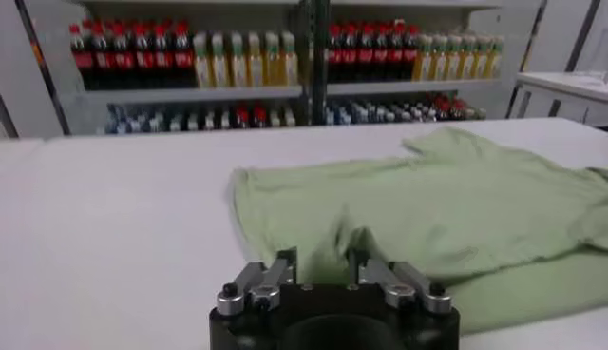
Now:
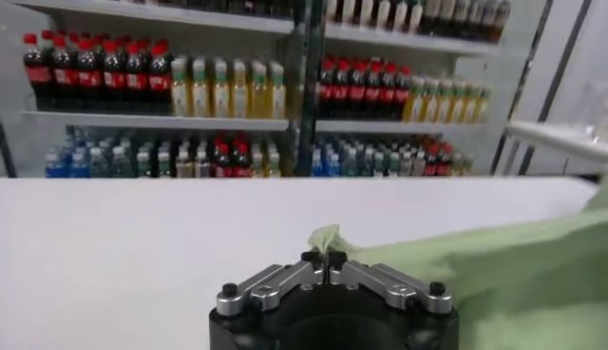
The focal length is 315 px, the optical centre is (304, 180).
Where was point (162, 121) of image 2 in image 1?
[189, 94]
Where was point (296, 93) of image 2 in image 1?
[307, 61]
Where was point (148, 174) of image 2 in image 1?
hidden
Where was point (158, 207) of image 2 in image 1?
[191, 151]
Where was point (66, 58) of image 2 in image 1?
[104, 43]
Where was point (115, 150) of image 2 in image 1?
[151, 123]
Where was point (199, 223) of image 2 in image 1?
[222, 160]
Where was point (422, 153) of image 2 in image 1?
[433, 111]
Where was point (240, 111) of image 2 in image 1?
[257, 81]
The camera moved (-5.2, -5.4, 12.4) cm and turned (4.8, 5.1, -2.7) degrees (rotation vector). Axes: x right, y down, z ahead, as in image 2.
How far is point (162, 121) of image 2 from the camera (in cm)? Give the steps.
In image 1: (189, 94)
Lens distortion: small
With the camera's turn undone = (189, 94) rotated by (-4.8, -5.1, 2.7) degrees = (162, 113)
Disparity in y = 113 - 121 = -8 px, too small to triangulate
Depth: about 113.8 cm
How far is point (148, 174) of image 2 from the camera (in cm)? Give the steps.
In image 1: hidden, so can't triangulate
Depth: about 122.7 cm
